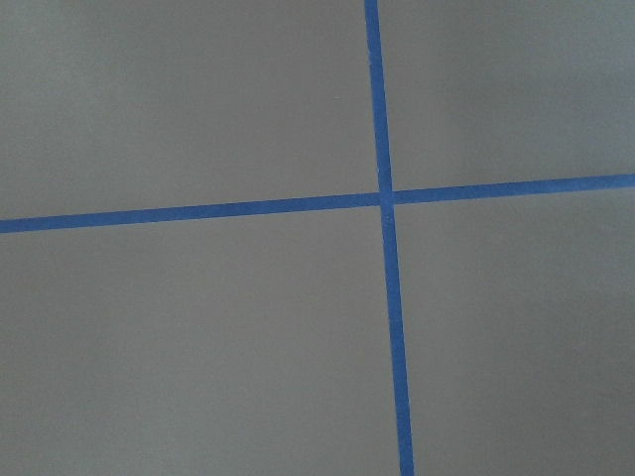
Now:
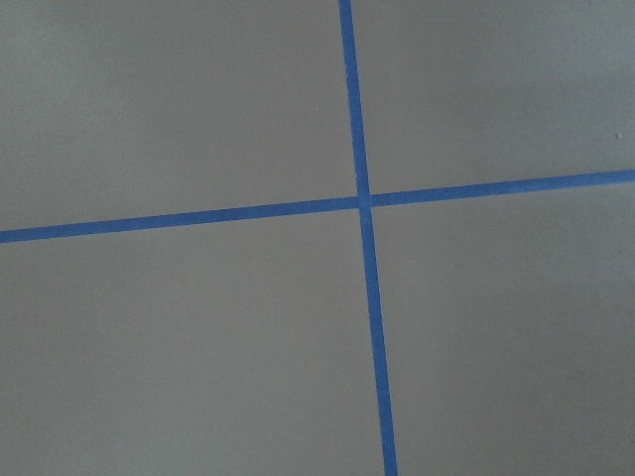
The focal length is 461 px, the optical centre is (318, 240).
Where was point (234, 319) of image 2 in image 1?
[243, 322]
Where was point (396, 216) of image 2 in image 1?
[420, 215]
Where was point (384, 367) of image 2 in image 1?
[404, 378]
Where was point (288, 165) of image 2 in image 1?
[304, 156]
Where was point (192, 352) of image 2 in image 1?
[197, 356]
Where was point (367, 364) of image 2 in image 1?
[385, 374]
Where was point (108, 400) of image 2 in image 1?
[105, 405]
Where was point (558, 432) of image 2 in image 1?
[590, 453]
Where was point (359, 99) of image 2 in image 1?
[383, 87]
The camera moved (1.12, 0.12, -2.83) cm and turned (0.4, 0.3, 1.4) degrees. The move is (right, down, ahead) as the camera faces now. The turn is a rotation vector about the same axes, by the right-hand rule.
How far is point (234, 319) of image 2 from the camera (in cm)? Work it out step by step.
Match in image 1: (243, 322)
Lens distortion: small
With the camera's turn undone = (243, 322) rotated by (-0.4, -0.3, -1.4) degrees = (242, 327)
Disparity in x = 242 − 234 = 8 px, too small to triangulate
Estimated depth ≈ 37.1 cm
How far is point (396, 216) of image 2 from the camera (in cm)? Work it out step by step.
Match in image 1: (420, 215)
Lens distortion: small
With the camera's turn undone = (420, 215) rotated by (-0.4, -0.3, -1.4) degrees = (417, 216)
Disparity in x = 417 − 396 = 21 px
Pixels from centre = 417 − 318 = 99 px
Depth = (focal length × move right − pixels from centre × move ahead) ÷ disparity = (461 × 1.12 − 99 × (-2.83)) ÷ 21 = (516.32 − (-280.17)) ÷ 21 = 796.49 ÷ 21 = 37.9 cm
